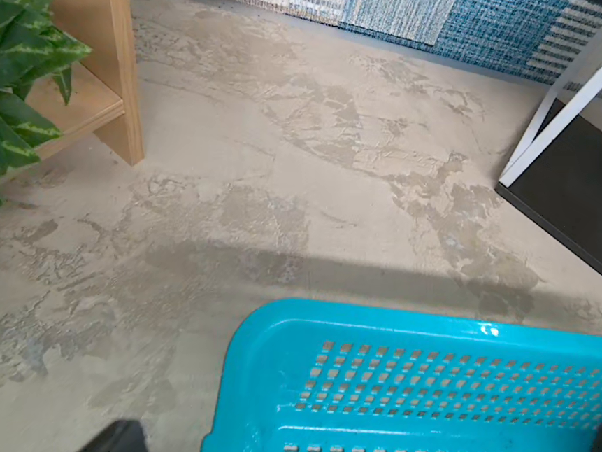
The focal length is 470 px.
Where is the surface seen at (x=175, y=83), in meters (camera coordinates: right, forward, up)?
(-0.116, 0.460, 0.128)

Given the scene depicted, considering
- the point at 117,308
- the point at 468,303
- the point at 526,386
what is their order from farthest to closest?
the point at 468,303 > the point at 117,308 > the point at 526,386

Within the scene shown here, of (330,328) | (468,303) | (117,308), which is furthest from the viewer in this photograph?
(468,303)

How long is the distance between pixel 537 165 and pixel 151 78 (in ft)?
1.358

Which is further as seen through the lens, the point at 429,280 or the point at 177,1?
the point at 177,1

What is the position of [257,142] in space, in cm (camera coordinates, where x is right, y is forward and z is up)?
(-3.8, 44.5, 7.4)

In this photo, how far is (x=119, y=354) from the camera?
33.3cm

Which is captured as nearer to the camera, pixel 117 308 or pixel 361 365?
pixel 361 365

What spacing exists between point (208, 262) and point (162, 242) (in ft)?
0.118

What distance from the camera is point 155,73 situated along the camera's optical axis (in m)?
0.460

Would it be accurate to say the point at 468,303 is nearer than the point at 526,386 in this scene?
No

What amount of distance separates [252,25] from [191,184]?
0.717ft

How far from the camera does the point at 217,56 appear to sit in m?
0.491

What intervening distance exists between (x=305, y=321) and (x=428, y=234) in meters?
0.217

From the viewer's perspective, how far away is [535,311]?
1.354ft

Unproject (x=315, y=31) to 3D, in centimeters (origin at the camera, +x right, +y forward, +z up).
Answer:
(1.9, 55.1, 21.9)

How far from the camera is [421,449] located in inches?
13.26

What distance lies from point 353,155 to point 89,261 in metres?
0.238

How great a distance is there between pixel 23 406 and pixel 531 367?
0.999 ft

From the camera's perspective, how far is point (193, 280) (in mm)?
367

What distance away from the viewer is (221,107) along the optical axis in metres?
0.456

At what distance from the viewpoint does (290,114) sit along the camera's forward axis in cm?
47.1

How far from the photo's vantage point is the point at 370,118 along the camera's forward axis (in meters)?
0.494
